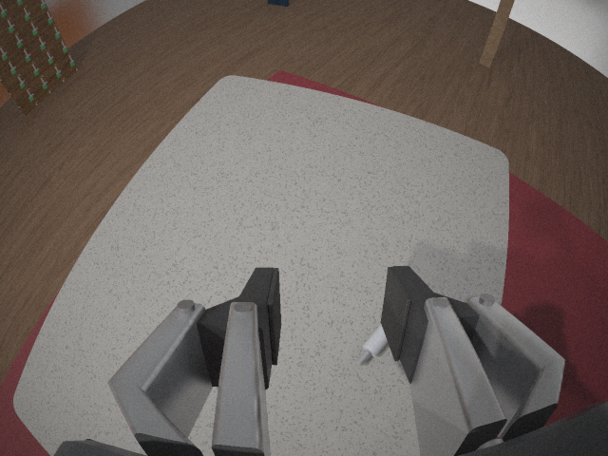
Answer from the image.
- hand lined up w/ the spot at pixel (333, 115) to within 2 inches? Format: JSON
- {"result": false}
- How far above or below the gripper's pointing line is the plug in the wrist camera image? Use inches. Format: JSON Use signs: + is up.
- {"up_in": -3}
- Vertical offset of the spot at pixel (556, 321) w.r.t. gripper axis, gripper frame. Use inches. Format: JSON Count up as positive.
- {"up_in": -3}
